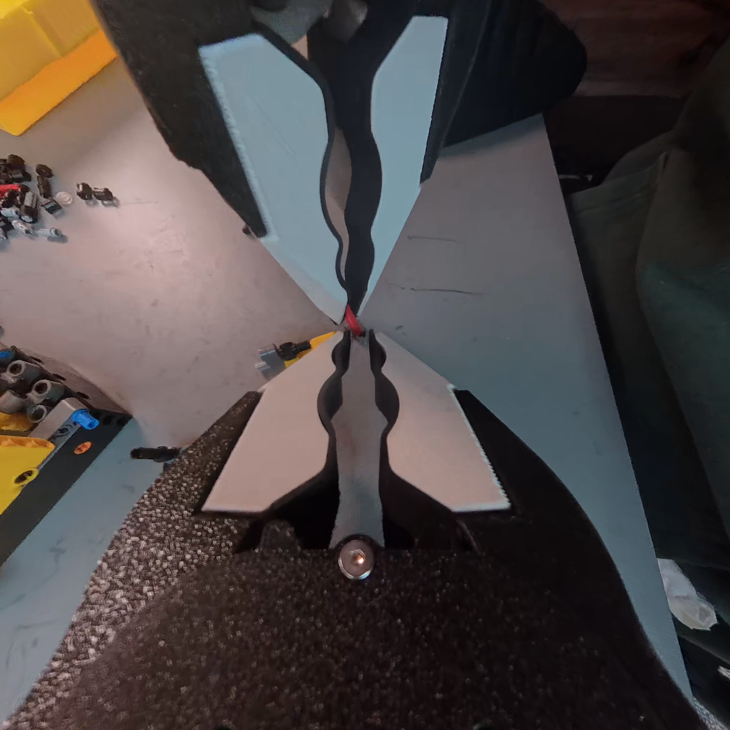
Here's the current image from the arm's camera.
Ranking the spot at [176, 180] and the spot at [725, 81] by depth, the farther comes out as the spot at [176, 180].
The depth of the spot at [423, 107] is 3.6in.
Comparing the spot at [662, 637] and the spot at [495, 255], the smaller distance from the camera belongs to the spot at [662, 637].
